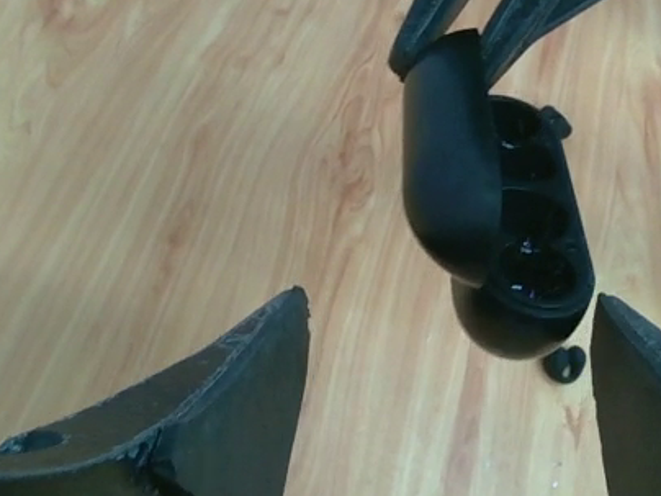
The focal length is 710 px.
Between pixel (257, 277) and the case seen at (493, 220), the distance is 28.0 centimetres.
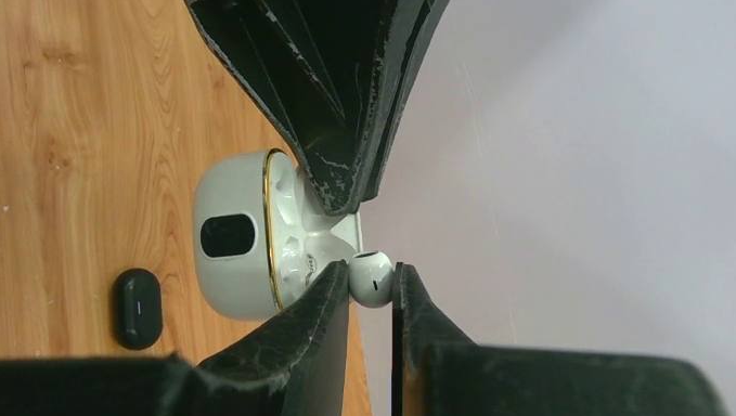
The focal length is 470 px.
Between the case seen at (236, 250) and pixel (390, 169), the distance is 58.7 centimetres.
